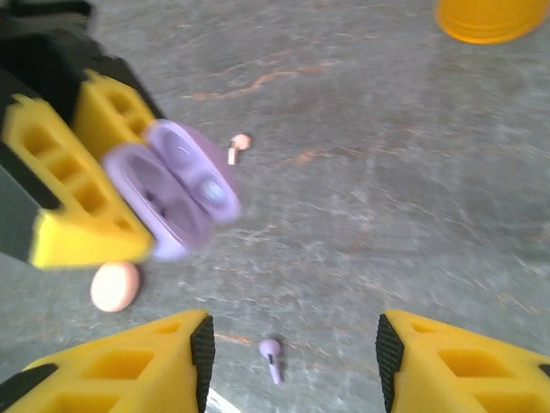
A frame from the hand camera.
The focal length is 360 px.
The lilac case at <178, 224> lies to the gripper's left.
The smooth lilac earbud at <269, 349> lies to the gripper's left.
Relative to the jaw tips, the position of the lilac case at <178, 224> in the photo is higher.
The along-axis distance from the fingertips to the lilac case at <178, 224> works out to 5.0 centimetres.
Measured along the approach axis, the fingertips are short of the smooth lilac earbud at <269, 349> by 12.2 centimetres.
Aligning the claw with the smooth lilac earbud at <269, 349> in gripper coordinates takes 2.0 centimetres to the left and 15.4 centimetres down.
